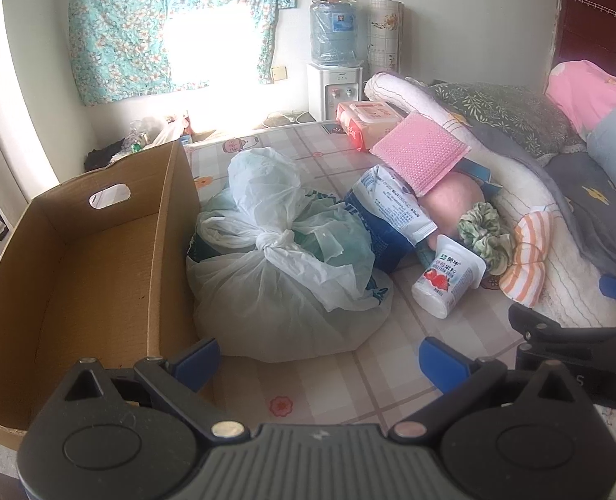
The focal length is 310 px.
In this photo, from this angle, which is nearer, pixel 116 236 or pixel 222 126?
pixel 116 236

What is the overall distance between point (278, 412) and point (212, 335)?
3.61 inches

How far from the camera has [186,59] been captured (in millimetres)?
1450

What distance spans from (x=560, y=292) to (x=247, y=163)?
387 millimetres

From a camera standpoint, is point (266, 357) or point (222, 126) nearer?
point (266, 357)

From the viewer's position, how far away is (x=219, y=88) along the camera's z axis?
1.65m

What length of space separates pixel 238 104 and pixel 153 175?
5.178ft

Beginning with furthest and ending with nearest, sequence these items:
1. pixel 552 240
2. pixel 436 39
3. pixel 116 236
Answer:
pixel 436 39, pixel 116 236, pixel 552 240

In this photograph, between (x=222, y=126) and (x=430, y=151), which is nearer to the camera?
(x=430, y=151)

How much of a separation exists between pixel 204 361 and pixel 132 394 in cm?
4.1

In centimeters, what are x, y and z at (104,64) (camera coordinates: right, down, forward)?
(-118.2, -108.7, 124.9)

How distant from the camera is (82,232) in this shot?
428 mm

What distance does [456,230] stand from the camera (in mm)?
312

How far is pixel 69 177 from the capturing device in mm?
1275

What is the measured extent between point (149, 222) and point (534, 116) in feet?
2.68

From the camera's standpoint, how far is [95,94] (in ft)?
4.48

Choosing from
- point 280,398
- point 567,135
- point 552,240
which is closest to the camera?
point 280,398

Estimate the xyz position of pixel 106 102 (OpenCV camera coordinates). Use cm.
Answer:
(-123.3, -91.5, 143.0)

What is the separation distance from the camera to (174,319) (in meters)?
0.22

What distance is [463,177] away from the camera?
1.097 ft

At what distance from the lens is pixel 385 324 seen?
0.30 metres

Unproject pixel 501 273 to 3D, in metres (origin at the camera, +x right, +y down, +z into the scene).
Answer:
(0.218, 0.024, 0.298)

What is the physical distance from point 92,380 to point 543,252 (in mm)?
392
